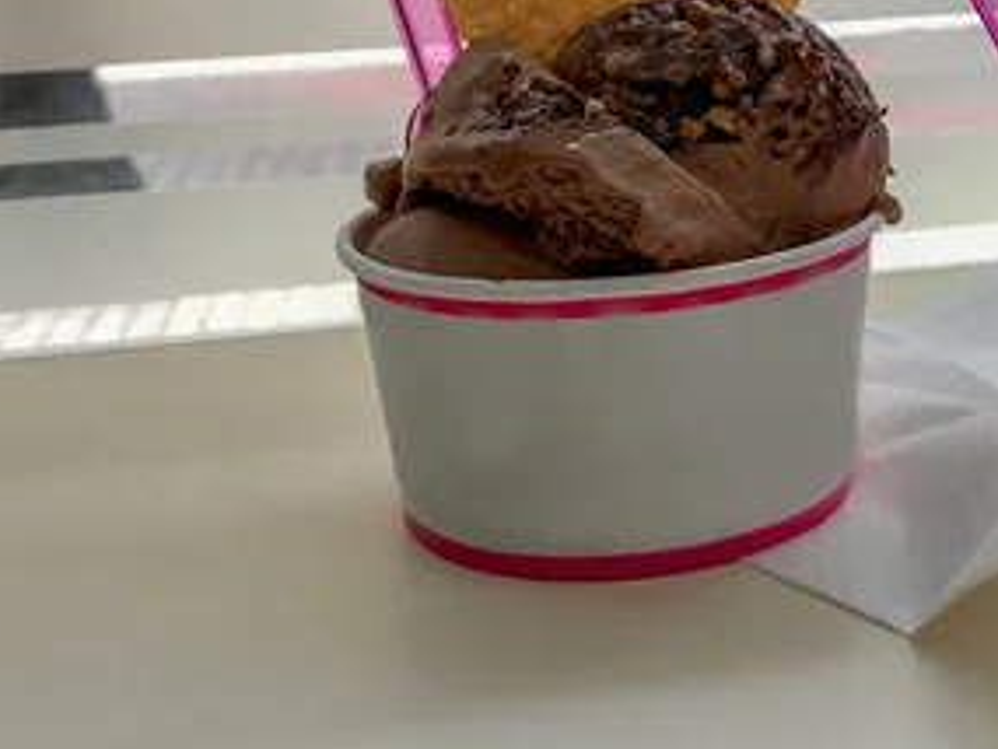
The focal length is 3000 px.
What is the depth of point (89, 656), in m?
0.469
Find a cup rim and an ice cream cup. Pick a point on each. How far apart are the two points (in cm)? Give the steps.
Cup rim: pixel (600, 288), depth ≈ 48.0 cm
Ice cream cup: pixel (618, 407), depth ≈ 48.8 cm
Difference in the image plane ≈ 2.0 cm
Depth difference = 48.8 - 48.0 = 0.8 cm
Total distance = sqrt(difference in the image plane^2 + depth difference^2) = sqrt(2.0^2 + 0.8^2) = 2.2 cm
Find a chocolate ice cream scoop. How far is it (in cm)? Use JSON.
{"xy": [558, 173], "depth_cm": 48.3}
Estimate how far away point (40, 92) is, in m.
0.659
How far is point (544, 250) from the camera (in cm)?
48.9
